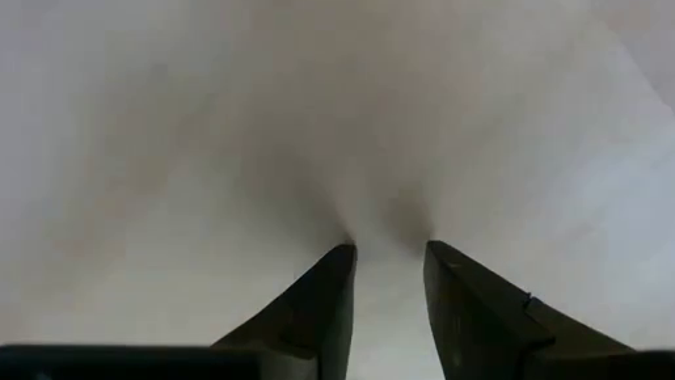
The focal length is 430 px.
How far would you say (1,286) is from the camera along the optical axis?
0.107 metres

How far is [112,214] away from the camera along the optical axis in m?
0.101

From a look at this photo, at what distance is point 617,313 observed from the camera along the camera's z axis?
0.132m

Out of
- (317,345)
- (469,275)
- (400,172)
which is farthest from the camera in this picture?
(400,172)

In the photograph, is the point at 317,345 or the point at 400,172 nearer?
the point at 317,345

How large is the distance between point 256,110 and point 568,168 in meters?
0.079

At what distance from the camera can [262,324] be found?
2.54 inches

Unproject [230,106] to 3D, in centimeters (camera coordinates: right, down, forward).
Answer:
(-2.3, -1.8, 9.2)

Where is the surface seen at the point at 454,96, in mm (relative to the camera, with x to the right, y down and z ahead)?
(26, -21, 96)

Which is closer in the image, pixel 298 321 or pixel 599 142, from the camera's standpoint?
pixel 298 321

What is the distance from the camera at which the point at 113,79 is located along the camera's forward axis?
3.43 inches

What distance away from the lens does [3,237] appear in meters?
0.101

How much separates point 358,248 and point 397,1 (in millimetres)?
60

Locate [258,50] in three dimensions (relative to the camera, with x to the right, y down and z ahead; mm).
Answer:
(-16, -29, 87)

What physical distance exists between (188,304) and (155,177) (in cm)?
3.8

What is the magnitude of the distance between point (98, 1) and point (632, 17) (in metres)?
0.111

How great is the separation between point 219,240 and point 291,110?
0.038 meters

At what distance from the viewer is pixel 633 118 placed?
0.336 ft

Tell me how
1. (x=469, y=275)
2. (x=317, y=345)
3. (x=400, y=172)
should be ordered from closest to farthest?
1. (x=317, y=345)
2. (x=469, y=275)
3. (x=400, y=172)

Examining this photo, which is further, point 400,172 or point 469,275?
point 400,172

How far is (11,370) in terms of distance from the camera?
3.5 centimetres

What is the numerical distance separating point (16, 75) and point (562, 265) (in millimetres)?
142

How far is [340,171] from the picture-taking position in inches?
4.00
